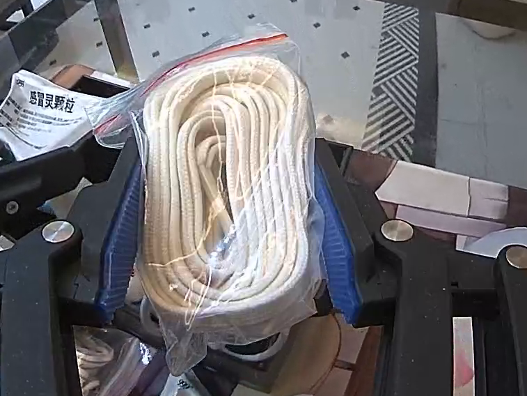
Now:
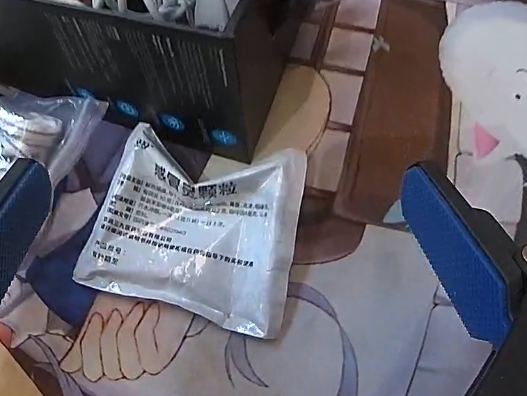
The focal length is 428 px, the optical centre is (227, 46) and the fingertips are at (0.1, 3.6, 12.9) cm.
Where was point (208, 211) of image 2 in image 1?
out of view
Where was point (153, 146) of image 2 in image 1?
[192, 387]
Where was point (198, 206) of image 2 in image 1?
out of view
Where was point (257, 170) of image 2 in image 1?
out of view
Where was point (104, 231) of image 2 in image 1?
out of view
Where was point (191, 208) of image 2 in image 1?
out of view
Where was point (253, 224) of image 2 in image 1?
out of view
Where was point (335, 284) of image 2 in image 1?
out of view
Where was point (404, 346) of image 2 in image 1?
out of view
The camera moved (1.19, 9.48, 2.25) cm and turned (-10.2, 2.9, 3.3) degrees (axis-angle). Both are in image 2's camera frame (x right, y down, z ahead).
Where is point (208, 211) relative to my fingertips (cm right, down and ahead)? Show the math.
Same point in image 1: out of view, so can't triangulate
Estimated depth ~ 14.9 cm
Right of the camera ~ -0.7 cm
Down from the camera ~ 6.1 cm
From the fingertips = (right, down, depth) - fingertips = (-0.7, 6.1, 14.9) - (0.1, 3.6, 12.9) = (-0.8, 2.5, 2.0) cm
Between the fingers? no
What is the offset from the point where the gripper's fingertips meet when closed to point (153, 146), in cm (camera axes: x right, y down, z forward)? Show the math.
Same point in image 1: (192, 387)
Lens distortion: too large to triangulate
Estimated depth ~ 15.8 cm
Right of the camera = (x - centre x) * depth / focal length = (153 - 227) * 15.8 / 428 = -2.7 cm
Down from the camera = (y - centre y) * depth / focal length = (146 - 46) * 15.8 / 428 = 3.7 cm
From the fingertips = (right, down, depth) - fingertips = (-2.7, 3.7, 15.8) - (0.1, 3.6, 12.9) = (-2.8, 0.1, 2.9) cm
Between the fingers? no
